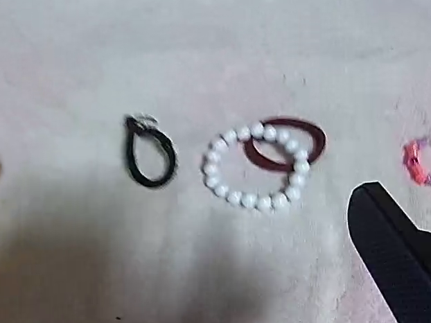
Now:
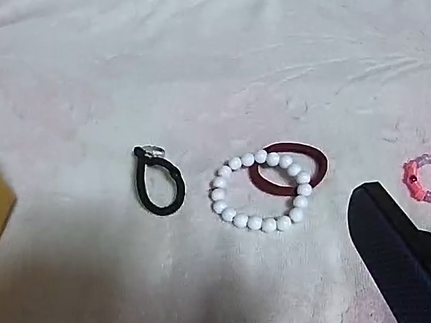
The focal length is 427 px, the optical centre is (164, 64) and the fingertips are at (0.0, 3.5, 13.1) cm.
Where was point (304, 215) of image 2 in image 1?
[300, 193]
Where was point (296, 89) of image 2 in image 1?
[294, 64]
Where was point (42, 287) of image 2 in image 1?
[27, 262]
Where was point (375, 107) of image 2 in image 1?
[376, 86]
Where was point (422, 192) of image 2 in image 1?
[423, 174]
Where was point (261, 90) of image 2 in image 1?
[258, 64]
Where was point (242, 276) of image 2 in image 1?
[234, 255]
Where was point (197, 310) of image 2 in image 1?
[186, 291]
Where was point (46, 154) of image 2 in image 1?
[34, 121]
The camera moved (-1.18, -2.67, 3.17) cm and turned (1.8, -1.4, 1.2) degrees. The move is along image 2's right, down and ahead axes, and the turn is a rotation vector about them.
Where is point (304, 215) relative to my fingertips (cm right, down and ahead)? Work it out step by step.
Match in image 1: (300, 193)
Lens distortion: too large to triangulate
Depth ≈ 25.3 cm
Right of the camera ≈ 9.0 cm
Down from the camera ≈ 9.7 cm
Offset = (right, down, depth) − fingertips = (9.0, 9.7, 25.3) − (0.0, 3.5, 13.1) = (9.0, 6.2, 12.2) cm
Between the fingers? no
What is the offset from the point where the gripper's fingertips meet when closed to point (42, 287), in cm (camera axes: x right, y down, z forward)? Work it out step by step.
Match in image 1: (27, 262)
Lens distortion: too large to triangulate
Depth ≈ 23.3 cm
Right of the camera ≈ -7.6 cm
Down from the camera ≈ 13.9 cm
Offset = (right, down, depth) − fingertips = (-7.6, 13.9, 23.3) − (0.0, 3.5, 13.1) = (-7.6, 10.4, 10.2) cm
Between the fingers? no
